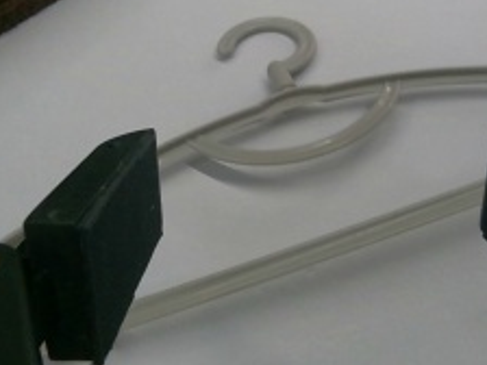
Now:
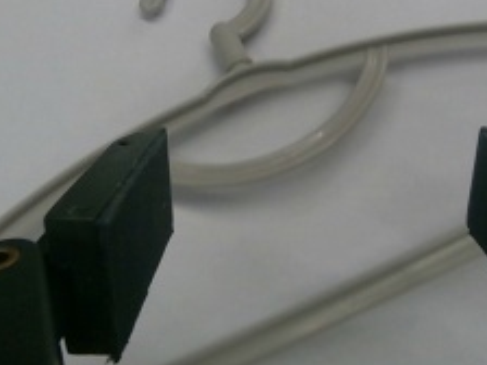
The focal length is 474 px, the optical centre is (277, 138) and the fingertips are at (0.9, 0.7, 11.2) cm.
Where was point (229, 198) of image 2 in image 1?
[269, 182]
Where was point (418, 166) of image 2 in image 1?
[419, 168]
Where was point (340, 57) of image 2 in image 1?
[364, 86]
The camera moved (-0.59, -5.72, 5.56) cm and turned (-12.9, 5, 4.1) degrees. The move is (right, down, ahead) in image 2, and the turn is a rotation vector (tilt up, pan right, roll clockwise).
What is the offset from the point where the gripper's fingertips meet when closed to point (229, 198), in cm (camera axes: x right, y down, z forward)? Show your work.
Same point in image 1: (269, 182)
Lens distortion: small
Corrected for the turn = (269, 182) rotated by (12.9, -5, -4.1) degrees = (227, 77)
Parallax in y = 77 - 198 = -121 px
Pixels from centre = 77 - 138 = -61 px
Depth = (focal length * move down - pixels from centre * move ahead) / parallax = (474 * (-5.72) - (-61) * 5.56) / (-121) = (-2711.28 - (-339.16)) / (-121) = -2372.12 / (-121) = 19.6 cm
Right of the camera = (x - centre x) * depth / focal length = (229 - 277) * 19.6 / 474 = -2.0 cm
Down from the camera = (y - centre y) * depth / focal length = (198 - 138) * 19.6 / 474 = 2.5 cm
From the fingertips = (right, down, depth) - fingertips = (-2.0, 2.5, 19.6) - (0.9, 0.7, 11.2) = (-2.9, 1.8, 8.4) cm
Between the fingers? no
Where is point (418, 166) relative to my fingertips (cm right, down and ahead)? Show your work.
Same point in image 1: (419, 168)
Lens distortion: small
Corrected for the turn = (419, 168) rotated by (12.9, -5, -4.1) degrees = (374, 52)
Parallax in y = 52 - 166 = -114 px
Pixels from centre = 52 - 138 = -86 px
Depth = (focal length * move down - pixels from centre * move ahead) / parallax = (474 * (-5.72) - (-86) * 5.56) / (-114) = (-2711.28 - (-478.16)) / (-114) = -2233.12 / (-114) = 19.6 cm
Right of the camera = (x - centre x) * depth / focal length = (418 - 277) * 19.6 / 474 = 5.8 cm
Down from the camera = (y - centre y) * depth / focal length = (166 - 138) * 19.6 / 474 = 1.2 cm
From the fingertips = (right, down, depth) - fingertips = (5.8, 1.2, 19.6) - (0.9, 0.7, 11.2) = (4.9, 0.5, 8.4) cm
Between the fingers? no
